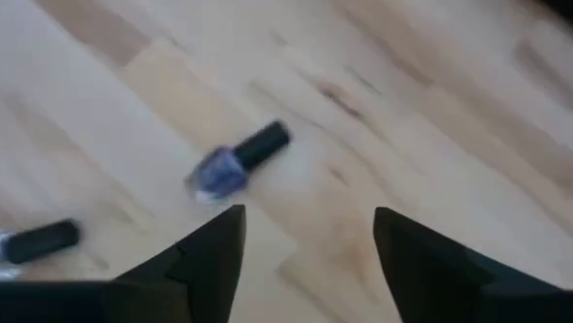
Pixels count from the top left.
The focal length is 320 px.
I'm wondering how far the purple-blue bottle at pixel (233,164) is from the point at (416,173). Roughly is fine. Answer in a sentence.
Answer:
I'd say 110 millimetres.
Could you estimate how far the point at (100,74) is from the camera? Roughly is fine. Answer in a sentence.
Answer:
The point at (100,74) sits about 193 millimetres away.
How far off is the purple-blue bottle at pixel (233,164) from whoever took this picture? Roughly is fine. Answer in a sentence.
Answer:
It's about 171 millimetres away.
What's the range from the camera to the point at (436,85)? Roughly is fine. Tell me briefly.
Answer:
Depth: 202 millimetres.
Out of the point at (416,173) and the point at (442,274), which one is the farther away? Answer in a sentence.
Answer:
The point at (416,173) is further away.
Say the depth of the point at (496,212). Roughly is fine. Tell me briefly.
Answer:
Close to 190 millimetres.
